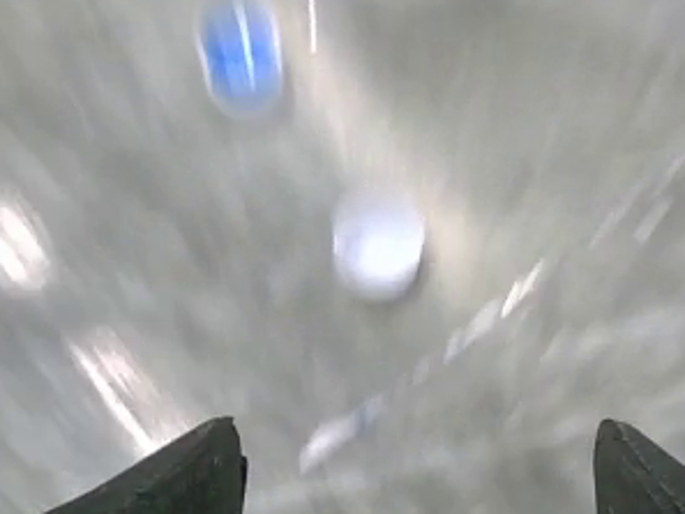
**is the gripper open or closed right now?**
The gripper is open, with a wide gap between its two dark fingers.

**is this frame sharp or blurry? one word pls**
Blurry

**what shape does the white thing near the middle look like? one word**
Round

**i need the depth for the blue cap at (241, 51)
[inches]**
12.9

